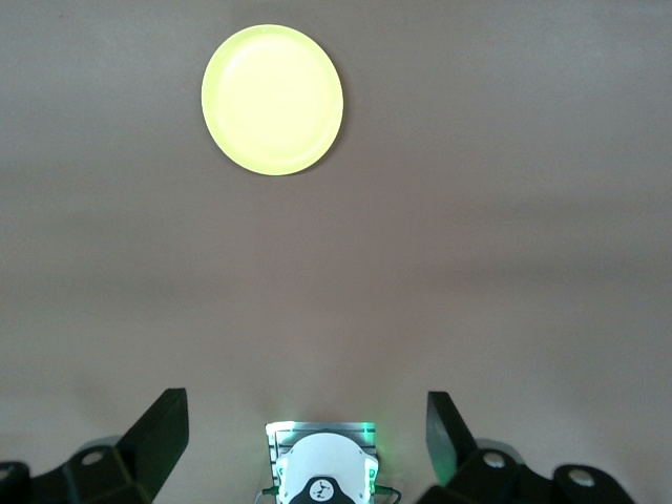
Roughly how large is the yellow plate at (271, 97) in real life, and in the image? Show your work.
Actual size ≈ 18.4 cm
Edge pixels: (272, 25), (272, 174)
Size in pixels = 174 - 25 = 149 px
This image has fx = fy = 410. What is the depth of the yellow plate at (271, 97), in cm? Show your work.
Depth = focal length * actual size / size in pixels = 410 * 18.4 / 149 = 50.6 cm
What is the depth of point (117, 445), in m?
0.114
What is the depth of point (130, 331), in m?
0.670
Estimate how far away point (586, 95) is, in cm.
52.1
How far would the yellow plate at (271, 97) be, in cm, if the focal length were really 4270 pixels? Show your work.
Depth = focal length * actual size / size in pixels = 4270 * 18.4 / 149 = 527.3 cm
